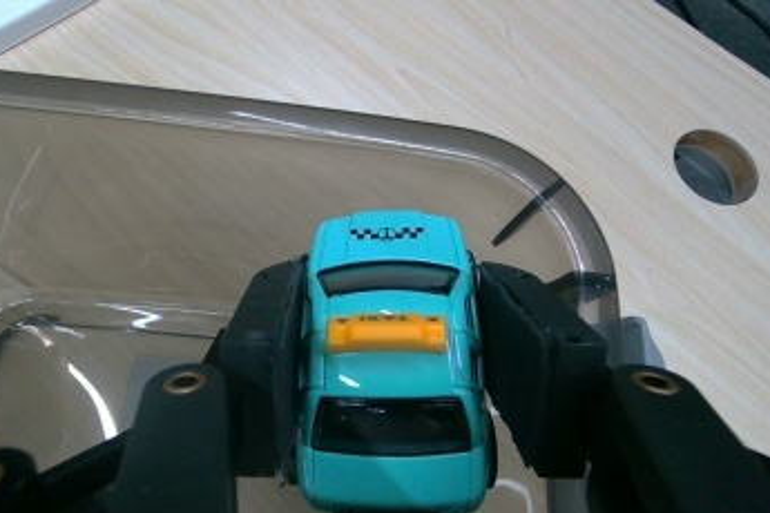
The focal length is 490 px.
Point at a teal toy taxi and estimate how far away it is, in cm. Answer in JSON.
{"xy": [398, 438], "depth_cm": 7.9}
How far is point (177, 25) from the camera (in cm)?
27.9
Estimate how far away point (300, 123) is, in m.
0.110
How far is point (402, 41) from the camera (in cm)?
29.0
